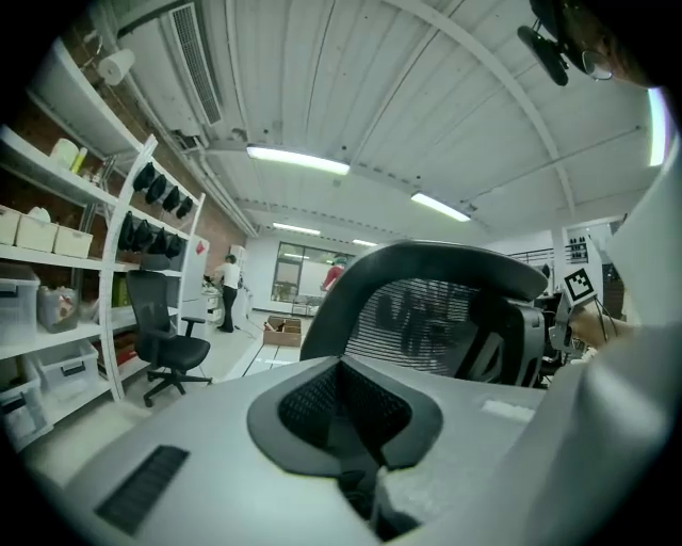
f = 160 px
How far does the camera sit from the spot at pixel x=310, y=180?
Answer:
About 8.8 ft.
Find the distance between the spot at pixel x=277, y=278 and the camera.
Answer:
About 16.7 ft.
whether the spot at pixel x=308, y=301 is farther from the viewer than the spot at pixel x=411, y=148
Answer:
Yes.
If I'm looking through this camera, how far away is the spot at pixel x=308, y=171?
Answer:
About 7.9 ft.
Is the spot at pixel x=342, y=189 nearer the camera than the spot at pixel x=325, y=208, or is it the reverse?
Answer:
The spot at pixel x=342, y=189.
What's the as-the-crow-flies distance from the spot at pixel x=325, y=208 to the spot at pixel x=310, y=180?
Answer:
About 3.4 ft.
